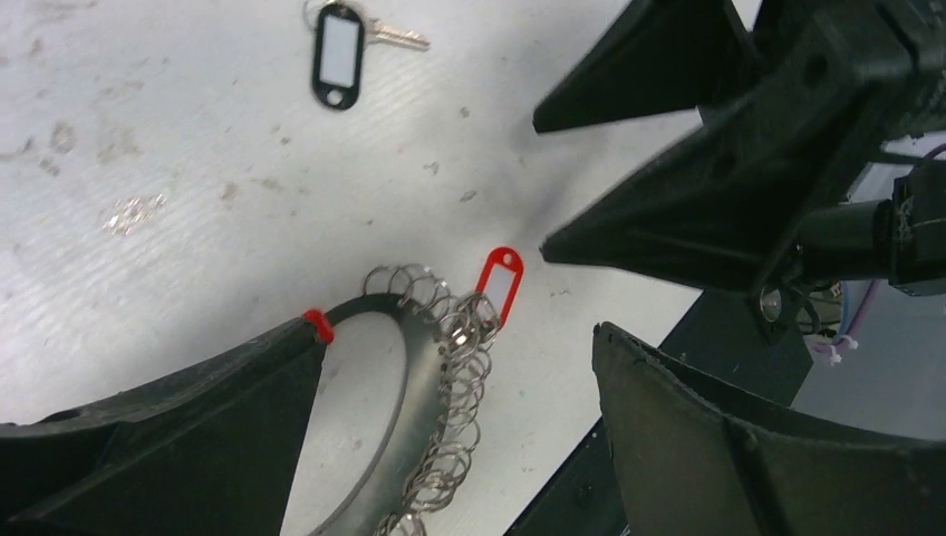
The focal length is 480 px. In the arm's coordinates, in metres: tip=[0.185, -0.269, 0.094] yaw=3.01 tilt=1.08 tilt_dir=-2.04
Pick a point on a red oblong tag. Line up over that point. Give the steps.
Red oblong tag: pixel (501, 278)
Where the gripper would land: (363, 325)
Gap right in the image ≈ 0.075 m
Gap up in the image ≈ 0.025 m
Image right, in the arm's axes = (cos(yaw), sin(yaw)) = (cos(3.01), sin(3.01)) = (-0.991, 0.131)
Image up, in the arm's axes = (-sin(yaw), cos(yaw)) = (-0.131, -0.991)
Move = gap right × image right + gap up × image up = 0.075 × (-0.991, 0.131) + 0.025 × (-0.131, -0.991) = (-0.078, -0.015) m
New position = tip + move = (0.185, -0.269) + (-0.078, -0.015) = (0.107, -0.284) m
Distance to move = √((-0.078)² + (-0.015)²) = 0.079 m
Lined up before moving (within 0.02 m)? 0.079 ≥ 0.02, so no
